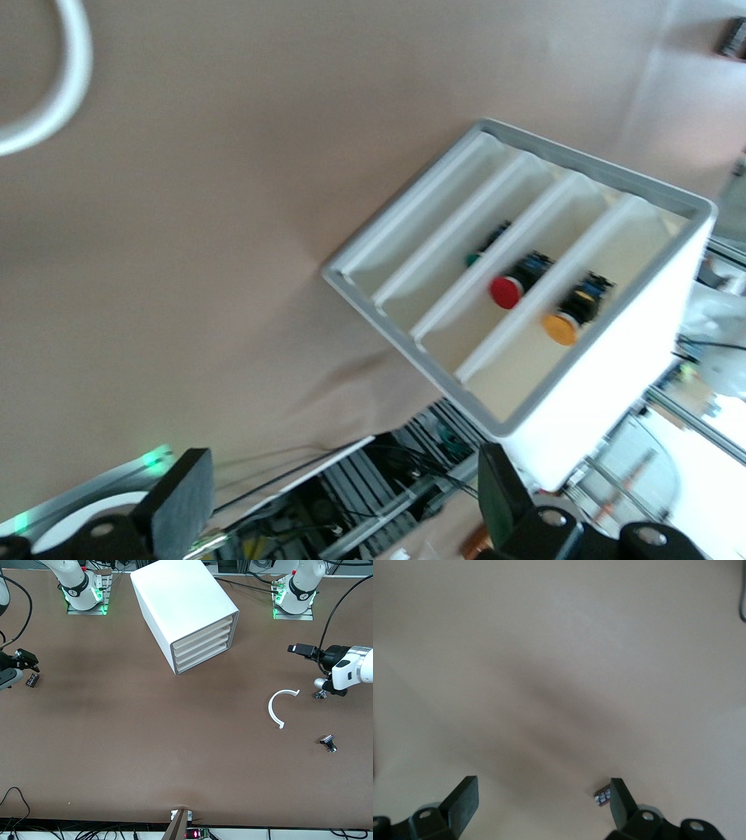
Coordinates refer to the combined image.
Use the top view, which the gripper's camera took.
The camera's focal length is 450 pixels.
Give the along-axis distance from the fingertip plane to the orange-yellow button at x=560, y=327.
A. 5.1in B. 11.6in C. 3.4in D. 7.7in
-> B
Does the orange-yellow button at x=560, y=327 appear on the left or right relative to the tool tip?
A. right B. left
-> A
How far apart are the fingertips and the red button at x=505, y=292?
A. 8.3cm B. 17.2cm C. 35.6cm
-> C
